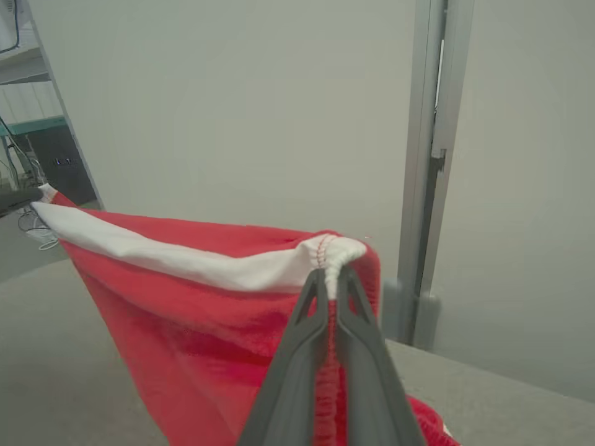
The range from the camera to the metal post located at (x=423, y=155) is 493mm.
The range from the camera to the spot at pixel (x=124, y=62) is 790mm.
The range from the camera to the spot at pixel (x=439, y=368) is 272mm.
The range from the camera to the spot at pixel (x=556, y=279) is 426mm.
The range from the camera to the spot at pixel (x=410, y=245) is 563mm.
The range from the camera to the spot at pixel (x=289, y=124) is 607mm.
